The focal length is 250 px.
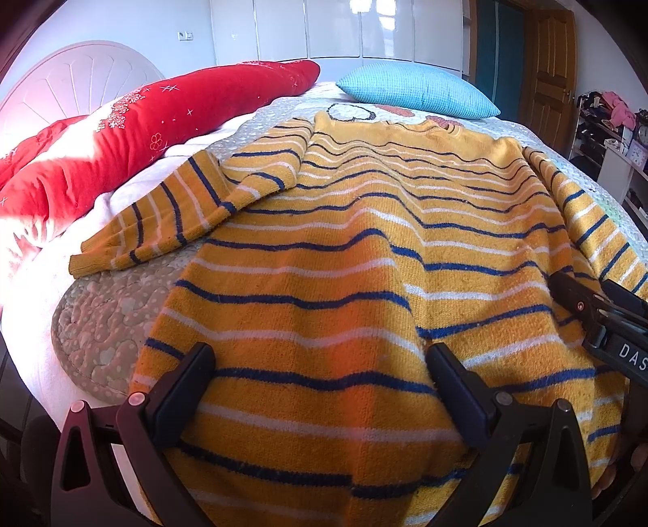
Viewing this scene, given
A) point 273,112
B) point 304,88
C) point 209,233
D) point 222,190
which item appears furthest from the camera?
point 304,88

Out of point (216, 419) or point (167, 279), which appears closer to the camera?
point (216, 419)

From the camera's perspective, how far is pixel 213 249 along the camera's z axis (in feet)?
0.512

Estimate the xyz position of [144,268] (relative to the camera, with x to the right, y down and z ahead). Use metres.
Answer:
(-0.132, -0.002, 0.153)

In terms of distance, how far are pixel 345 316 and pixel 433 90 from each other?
0.636 meters

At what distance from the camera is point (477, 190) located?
0.656 ft

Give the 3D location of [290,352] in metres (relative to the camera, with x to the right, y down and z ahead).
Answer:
(-0.013, 0.034, 0.102)

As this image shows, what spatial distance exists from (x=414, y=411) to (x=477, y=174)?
0.263 meters

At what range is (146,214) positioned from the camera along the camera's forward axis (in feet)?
0.667

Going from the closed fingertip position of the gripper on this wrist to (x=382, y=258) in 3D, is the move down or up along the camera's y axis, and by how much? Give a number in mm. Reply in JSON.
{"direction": "up", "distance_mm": 41}

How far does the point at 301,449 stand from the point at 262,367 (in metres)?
0.039

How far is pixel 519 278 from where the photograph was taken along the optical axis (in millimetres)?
111

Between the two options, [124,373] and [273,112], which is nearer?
[124,373]

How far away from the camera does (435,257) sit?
0.460 feet

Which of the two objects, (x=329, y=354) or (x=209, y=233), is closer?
(x=329, y=354)

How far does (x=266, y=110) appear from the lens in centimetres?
49.9

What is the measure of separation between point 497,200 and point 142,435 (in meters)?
0.284

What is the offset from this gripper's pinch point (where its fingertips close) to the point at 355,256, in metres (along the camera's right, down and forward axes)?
(0.018, -0.043, 0.000)

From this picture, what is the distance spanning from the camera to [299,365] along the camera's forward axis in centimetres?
9.7

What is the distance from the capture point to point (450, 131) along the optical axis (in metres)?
0.322

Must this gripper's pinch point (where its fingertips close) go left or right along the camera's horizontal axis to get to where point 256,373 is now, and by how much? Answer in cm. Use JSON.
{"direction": "left", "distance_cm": 2.7}

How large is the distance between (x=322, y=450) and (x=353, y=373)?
1.25 inches

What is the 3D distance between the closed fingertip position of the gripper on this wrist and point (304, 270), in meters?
0.037

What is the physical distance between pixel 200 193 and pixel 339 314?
17.9 cm

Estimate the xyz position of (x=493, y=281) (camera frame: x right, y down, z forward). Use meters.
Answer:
(0.102, 0.006, 0.121)

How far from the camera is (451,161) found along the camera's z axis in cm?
24.8

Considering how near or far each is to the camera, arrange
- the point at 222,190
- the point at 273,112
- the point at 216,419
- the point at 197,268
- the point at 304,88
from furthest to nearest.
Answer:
the point at 304,88
the point at 273,112
the point at 222,190
the point at 197,268
the point at 216,419
